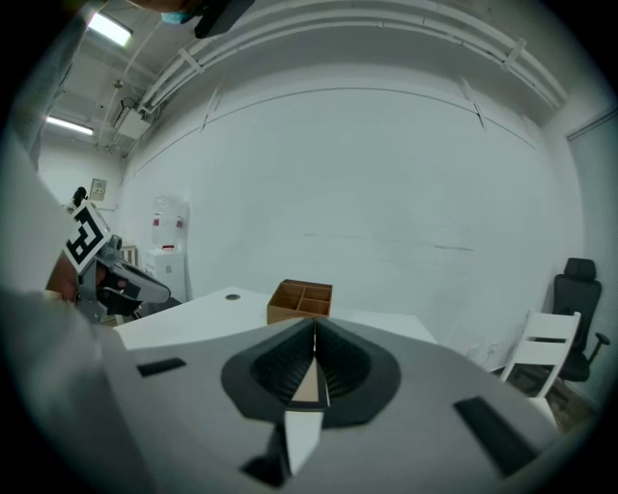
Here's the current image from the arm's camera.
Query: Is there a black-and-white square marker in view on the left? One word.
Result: Yes
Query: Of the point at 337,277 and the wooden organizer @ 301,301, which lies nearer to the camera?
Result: The wooden organizer @ 301,301, it seems.
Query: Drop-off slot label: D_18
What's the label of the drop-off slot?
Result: The drop-off slot is labelled D_18.
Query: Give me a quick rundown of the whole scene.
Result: Wide fisheye view of a white-walled room, with a gripper's dark ribbed fingers at the bottom centre. A brown compartmented box sits on a white table just ahead. There's a water dispenser and another device with a square marker on the left, and a couple of chairs on the right.
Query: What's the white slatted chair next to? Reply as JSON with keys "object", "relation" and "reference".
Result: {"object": "white slatted chair", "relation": "next to", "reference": "black office chair"}
